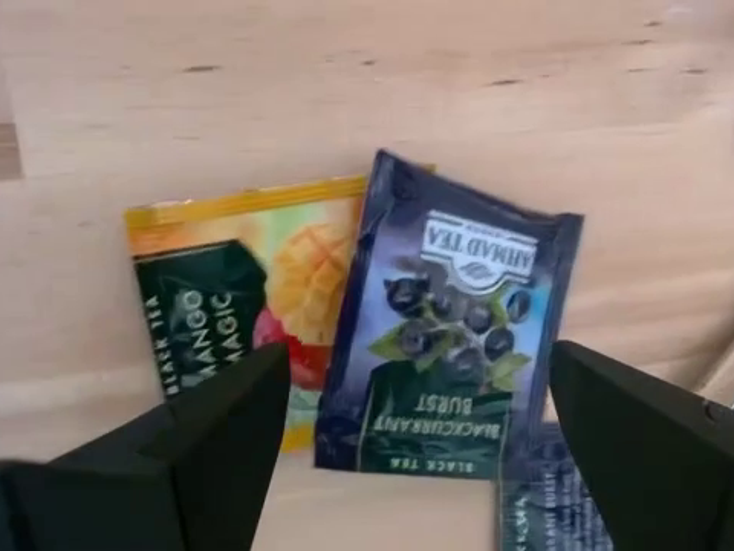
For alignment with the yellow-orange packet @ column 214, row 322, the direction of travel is left.
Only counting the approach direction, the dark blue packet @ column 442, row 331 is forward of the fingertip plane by two centimetres.
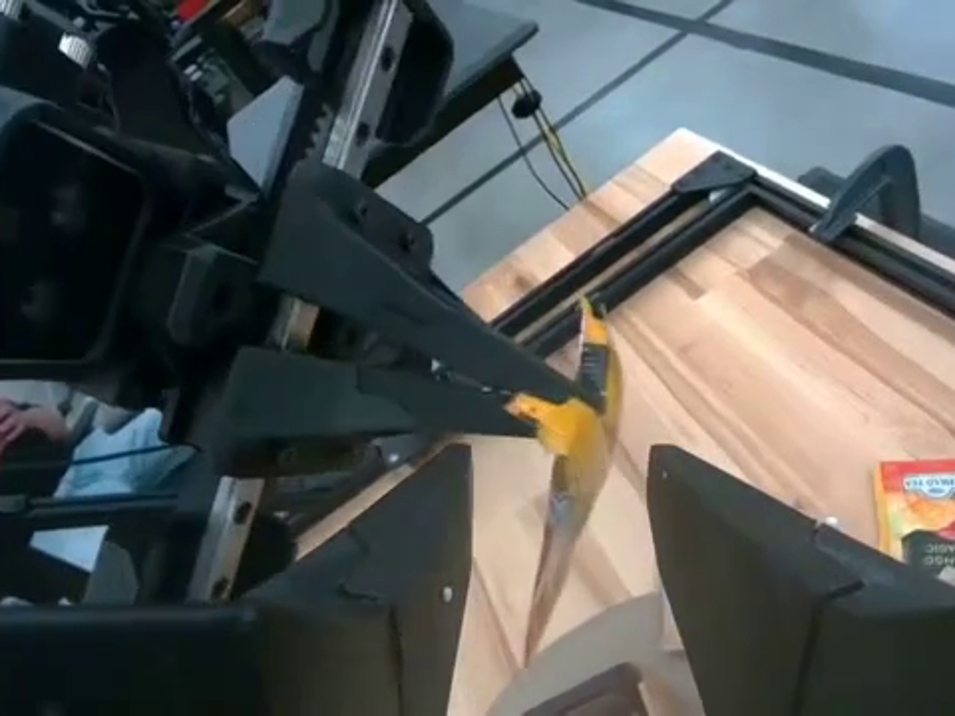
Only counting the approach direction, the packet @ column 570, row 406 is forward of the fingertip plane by three centimetres.
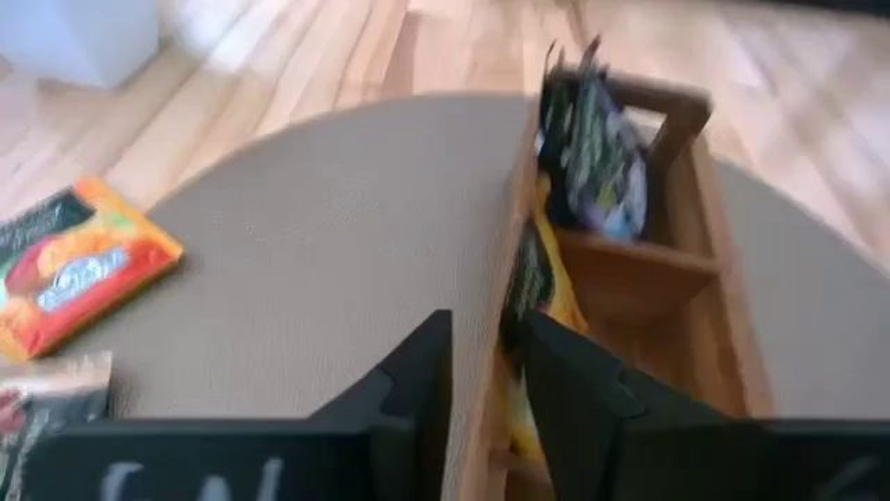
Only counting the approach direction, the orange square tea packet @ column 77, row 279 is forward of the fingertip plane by six centimetres.
